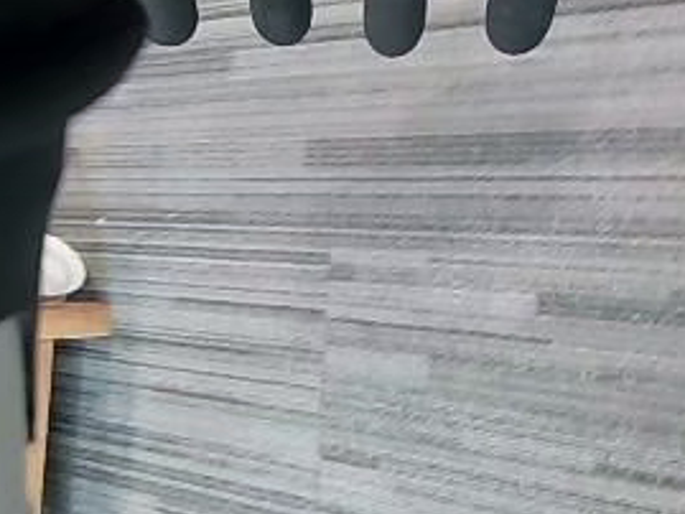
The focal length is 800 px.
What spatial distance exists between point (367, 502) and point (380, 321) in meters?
0.154

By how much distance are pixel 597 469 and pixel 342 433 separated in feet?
0.699

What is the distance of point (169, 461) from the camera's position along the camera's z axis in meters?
0.799

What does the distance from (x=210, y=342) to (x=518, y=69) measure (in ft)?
1.248

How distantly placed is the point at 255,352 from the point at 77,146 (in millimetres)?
321

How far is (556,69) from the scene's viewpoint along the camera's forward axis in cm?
62.1

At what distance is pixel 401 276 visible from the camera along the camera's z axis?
2.226 ft

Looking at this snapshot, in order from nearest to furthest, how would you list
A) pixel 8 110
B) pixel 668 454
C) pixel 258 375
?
pixel 8 110 → pixel 668 454 → pixel 258 375

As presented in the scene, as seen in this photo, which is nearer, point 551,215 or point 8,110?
point 8,110

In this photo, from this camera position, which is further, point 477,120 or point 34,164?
point 477,120

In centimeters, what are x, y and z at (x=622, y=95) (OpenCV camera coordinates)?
(21.0, -12.2, 60.0)

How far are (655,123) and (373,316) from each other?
27.2 cm

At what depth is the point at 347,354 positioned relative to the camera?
702 millimetres

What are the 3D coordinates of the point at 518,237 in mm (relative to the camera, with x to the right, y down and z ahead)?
(139, -16, 633)

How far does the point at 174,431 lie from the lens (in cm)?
79.7

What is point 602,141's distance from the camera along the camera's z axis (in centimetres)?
60.6

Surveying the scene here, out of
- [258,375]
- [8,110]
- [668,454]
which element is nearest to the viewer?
[8,110]

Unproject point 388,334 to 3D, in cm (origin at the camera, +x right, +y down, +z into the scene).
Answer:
(3.9, 6.5, 68.4)

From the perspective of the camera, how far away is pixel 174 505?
0.797m

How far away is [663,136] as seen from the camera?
58.9 cm

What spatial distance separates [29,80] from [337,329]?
25.58 inches

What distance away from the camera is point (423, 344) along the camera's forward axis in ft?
2.196
